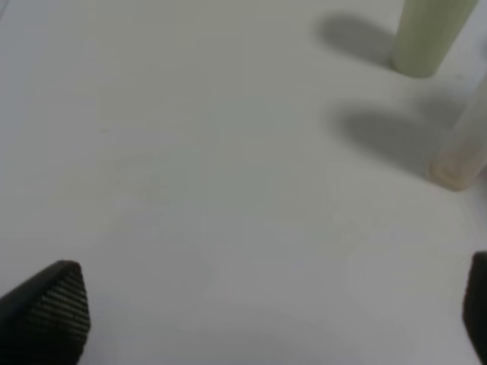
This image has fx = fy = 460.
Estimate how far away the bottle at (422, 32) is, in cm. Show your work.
Physical span: about 5.1 cm
Edges: (399, 27), (454, 40)
Span in the image = sqrt((454 - 399)^2 + (40 - 27)^2) = 57 px
Depth = focal length * physical span / span in the image = 460 * 5.1 / 57 = 41.2 cm
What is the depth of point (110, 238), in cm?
34.1
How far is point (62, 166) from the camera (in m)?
0.385
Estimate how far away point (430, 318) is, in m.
0.309
